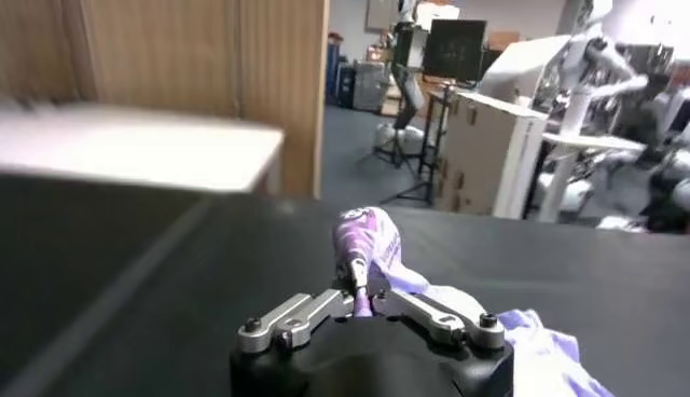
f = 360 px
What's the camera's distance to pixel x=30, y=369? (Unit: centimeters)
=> 26.7 cm
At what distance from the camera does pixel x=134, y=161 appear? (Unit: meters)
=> 0.707 m
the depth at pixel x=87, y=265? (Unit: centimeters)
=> 38.4 cm
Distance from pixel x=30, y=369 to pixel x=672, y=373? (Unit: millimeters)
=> 546 mm
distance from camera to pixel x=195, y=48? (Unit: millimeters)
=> 1262 mm
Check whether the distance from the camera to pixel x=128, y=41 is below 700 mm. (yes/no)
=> No
